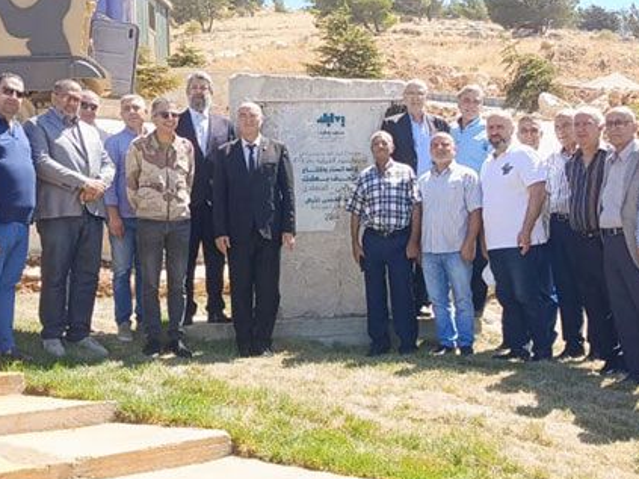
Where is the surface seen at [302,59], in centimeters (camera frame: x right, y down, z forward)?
(-58, -630, 3751)

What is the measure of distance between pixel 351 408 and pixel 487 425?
29.8 inches

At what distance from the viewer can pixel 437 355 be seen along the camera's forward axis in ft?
25.1

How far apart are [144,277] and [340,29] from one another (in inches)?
917

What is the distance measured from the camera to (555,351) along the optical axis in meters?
8.25

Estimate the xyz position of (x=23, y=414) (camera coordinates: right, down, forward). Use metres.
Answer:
(-1.44, 0.85, 5.27)

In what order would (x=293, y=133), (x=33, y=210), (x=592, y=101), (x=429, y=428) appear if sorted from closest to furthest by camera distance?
(x=429, y=428)
(x=33, y=210)
(x=293, y=133)
(x=592, y=101)

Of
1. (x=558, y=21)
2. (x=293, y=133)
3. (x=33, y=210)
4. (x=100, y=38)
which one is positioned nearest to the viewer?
(x=33, y=210)

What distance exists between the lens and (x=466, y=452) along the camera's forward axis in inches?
204

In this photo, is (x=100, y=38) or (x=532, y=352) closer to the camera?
(x=532, y=352)

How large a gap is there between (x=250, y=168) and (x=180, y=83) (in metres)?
20.3

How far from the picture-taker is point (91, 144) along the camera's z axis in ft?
23.4

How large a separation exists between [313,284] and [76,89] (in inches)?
100

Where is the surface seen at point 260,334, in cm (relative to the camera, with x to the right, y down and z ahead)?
(-41, 66, 753)

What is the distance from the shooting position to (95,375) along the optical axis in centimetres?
628

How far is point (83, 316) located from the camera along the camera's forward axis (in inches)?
283

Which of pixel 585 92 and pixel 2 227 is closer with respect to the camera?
pixel 2 227

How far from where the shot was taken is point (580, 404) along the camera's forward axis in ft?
20.7

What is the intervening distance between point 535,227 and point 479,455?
9.19 feet

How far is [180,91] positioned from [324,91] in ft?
62.8

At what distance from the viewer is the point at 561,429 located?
18.9 feet

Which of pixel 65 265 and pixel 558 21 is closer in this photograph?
pixel 65 265

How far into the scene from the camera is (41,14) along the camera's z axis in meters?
13.4
